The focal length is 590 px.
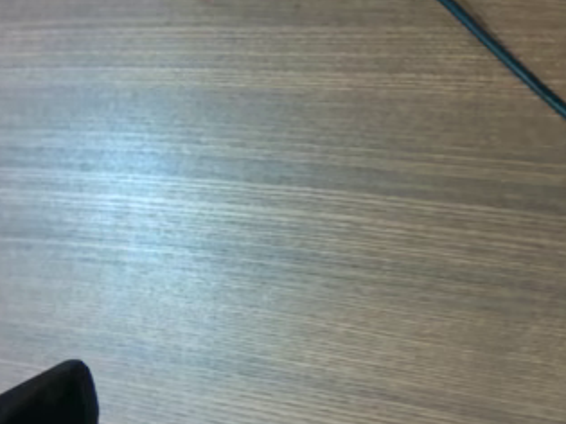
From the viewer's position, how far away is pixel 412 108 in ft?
0.975

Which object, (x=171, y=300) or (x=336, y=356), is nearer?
(x=336, y=356)

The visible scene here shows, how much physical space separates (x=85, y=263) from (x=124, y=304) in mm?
36

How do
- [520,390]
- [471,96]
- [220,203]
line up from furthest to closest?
1. [220,203]
2. [471,96]
3. [520,390]

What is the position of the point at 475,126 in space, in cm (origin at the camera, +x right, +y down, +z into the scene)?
(9.8, -4.3, 28.4)

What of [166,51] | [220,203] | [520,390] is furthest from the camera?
[166,51]

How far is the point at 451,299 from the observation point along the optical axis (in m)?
0.277

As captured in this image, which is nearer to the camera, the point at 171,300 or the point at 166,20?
the point at 171,300

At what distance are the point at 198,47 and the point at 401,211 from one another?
15.7 centimetres

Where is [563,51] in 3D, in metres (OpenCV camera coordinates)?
(0.141, -0.081, 0.272)

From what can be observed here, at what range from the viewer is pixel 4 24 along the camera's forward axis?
407 millimetres

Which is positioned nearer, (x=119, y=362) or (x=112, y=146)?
(x=119, y=362)

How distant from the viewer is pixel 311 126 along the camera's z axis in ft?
1.039

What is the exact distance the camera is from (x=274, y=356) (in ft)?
1.008

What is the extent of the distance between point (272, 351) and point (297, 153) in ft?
0.342

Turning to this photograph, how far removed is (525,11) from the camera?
281mm

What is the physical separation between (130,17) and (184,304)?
0.180 meters

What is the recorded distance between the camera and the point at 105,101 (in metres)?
0.369

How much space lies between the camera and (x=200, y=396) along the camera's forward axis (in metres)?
0.319

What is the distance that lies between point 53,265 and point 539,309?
0.272 m

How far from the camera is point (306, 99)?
0.320 m

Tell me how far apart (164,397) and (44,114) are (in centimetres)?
18.9

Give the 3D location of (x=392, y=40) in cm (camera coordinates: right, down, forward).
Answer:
(6.0, -9.3, 30.7)
